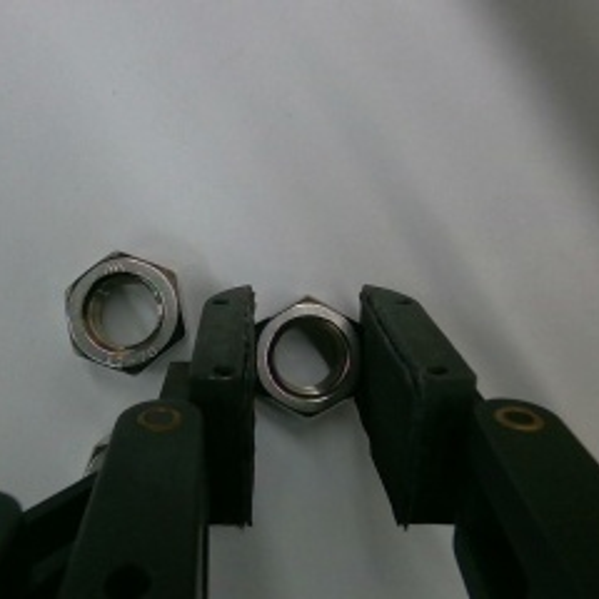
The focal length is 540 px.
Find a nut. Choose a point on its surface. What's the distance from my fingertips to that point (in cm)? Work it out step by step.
Where the fingertips would meet: at (303, 331), depth ≈ 11.2 cm
Nut: at (121, 270), depth ≈ 10.3 cm
Forward = object depth - fingertip depth = 10.3 - 11.2 = -0.9 cm
Right of the fingertips ≈ -3.5 cm
Down from the fingertips ≈ -1.2 cm
Distance = √(forward² + right² + down²) = √((-0.9)² + (-3.5)² + (-1.2)²) = 3.8 cm
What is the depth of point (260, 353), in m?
0.09
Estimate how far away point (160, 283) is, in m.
0.10
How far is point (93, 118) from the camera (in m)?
0.11
